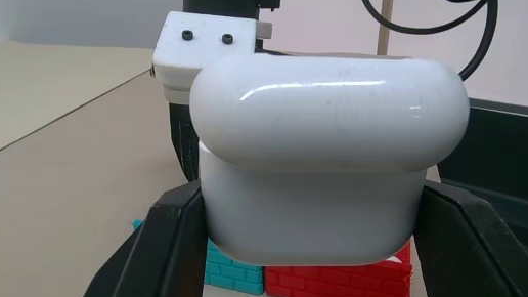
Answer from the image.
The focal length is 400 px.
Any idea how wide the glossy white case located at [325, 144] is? roughly 4.8 cm
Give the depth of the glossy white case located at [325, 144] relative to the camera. roughly 7.0 cm
